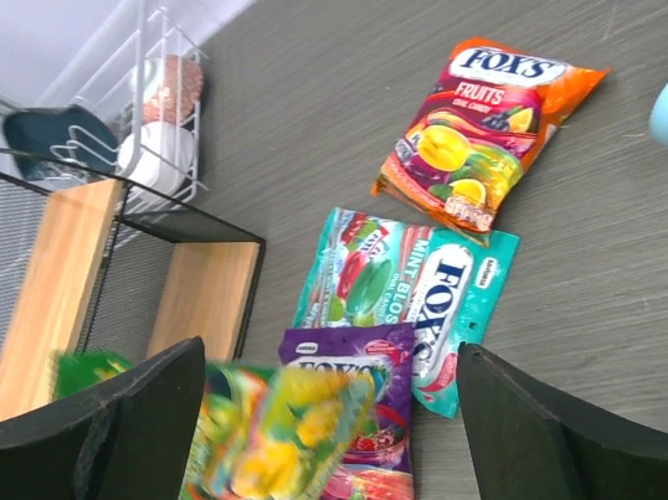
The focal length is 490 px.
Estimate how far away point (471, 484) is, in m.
0.32
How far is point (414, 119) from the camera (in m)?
0.39
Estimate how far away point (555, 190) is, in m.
0.34
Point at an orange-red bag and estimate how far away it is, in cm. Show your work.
Position in the image: (499, 99)
Edge pixels: (433, 218), (533, 56)
Size in the image = √((533 − 433)² + (218 − 56)²) = 190 px
Actual size ≈ 13.0 cm
Depth = focal length × actual size / size in the image = 490 × 13.0 / 190 = 33.5 cm
